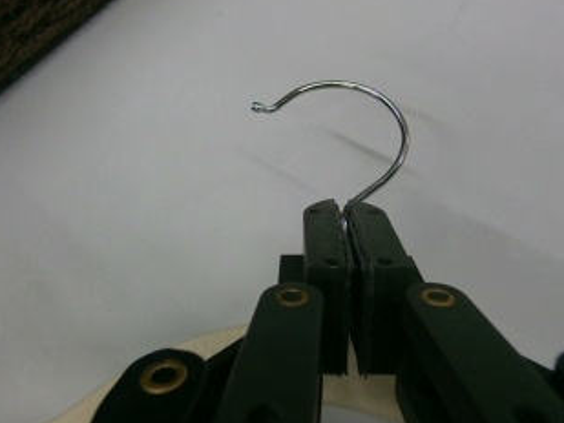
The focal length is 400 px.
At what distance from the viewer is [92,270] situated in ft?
0.531

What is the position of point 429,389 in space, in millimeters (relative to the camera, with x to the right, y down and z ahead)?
(24, 29, 64)

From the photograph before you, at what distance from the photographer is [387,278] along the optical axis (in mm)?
75

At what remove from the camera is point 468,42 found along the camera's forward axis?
0.552 feet

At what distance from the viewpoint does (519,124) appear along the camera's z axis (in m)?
0.145

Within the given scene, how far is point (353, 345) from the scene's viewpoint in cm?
8.7

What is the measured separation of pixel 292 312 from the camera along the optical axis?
6.7 centimetres

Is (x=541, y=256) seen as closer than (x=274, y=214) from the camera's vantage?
Yes

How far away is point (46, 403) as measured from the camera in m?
0.141

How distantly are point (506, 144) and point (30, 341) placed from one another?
193mm

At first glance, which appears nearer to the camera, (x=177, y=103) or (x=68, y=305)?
(x=68, y=305)

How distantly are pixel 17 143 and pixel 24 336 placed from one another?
0.103m

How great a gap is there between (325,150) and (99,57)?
0.147m

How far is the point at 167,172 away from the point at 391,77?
0.348ft

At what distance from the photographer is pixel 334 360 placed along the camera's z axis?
3.08 inches

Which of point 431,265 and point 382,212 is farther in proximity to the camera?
point 431,265

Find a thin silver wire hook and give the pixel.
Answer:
(406, 135)

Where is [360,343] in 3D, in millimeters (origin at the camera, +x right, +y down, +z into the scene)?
(16, 27, 81)
